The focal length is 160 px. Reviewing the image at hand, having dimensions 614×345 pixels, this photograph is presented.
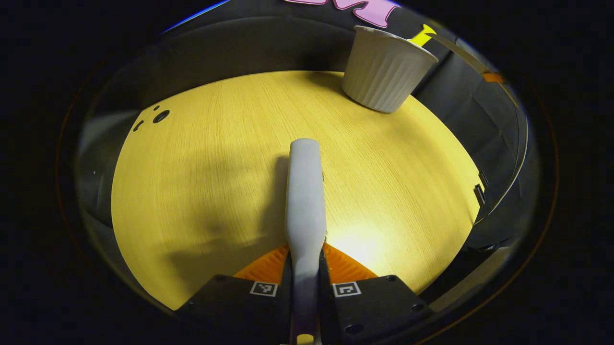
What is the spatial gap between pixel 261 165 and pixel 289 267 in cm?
15.6

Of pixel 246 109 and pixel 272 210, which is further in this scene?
pixel 246 109

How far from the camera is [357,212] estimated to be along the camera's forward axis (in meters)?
0.199

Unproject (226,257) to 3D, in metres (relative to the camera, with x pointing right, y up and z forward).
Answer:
(-0.098, -0.113, 0.144)

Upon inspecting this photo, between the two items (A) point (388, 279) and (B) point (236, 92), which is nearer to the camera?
(A) point (388, 279)

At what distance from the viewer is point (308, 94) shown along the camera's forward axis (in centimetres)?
31.6

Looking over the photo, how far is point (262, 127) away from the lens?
9.48 inches

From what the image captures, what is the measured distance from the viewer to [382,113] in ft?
1.106

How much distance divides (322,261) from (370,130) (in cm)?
29.0

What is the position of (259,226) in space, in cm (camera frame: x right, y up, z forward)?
(-5.7, -7.0, 17.1)

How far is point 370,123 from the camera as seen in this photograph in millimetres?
303

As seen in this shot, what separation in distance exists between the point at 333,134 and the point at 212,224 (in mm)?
249

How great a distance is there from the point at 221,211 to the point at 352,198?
0.179m

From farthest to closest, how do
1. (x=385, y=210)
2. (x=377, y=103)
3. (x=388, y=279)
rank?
(x=377, y=103)
(x=385, y=210)
(x=388, y=279)

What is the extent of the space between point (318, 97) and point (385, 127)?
0.571 ft

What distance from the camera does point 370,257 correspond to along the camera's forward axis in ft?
0.559

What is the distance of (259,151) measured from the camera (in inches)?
8.64

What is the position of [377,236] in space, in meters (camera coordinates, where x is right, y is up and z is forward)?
(0.101, -0.098, 0.186)

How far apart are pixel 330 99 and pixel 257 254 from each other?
37.4 cm

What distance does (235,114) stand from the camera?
0.247 meters

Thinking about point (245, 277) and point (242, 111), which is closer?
point (245, 277)

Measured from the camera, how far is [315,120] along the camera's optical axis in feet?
0.883

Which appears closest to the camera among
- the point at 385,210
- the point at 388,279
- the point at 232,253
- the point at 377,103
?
the point at 388,279
